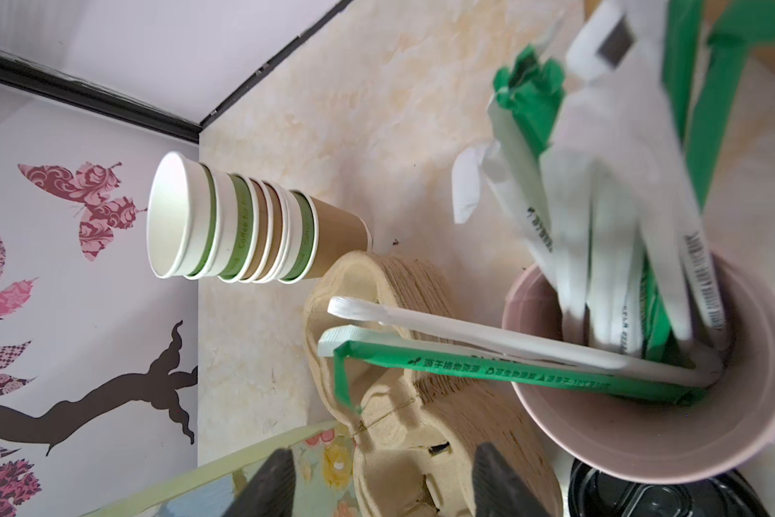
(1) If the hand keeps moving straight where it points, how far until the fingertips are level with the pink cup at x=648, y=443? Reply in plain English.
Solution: Around 3.6 centimetres to go.
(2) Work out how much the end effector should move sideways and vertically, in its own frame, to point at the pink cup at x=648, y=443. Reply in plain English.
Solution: It's 12.0 centimetres to the right and 4.1 centimetres down.
